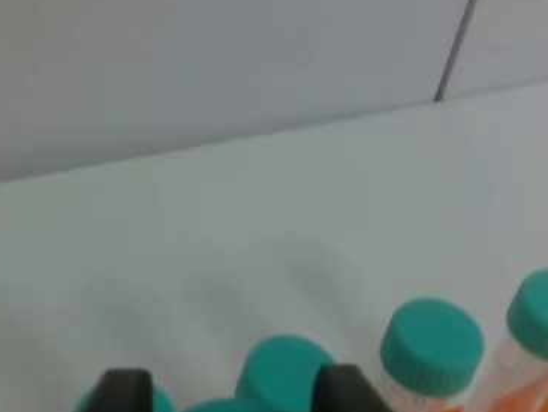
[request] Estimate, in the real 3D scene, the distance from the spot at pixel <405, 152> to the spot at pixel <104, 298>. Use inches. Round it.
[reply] I get 7 inches.
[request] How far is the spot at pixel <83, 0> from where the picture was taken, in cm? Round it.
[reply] 34 centimetres or so.
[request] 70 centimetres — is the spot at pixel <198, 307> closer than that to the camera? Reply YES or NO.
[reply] YES.
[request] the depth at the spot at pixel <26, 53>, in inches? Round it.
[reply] About 14 inches from the camera.
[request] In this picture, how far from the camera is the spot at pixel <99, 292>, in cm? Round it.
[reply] 34 centimetres or so.
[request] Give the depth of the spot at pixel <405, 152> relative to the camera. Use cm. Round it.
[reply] The camera is 44 centimetres from the spot at pixel <405, 152>.
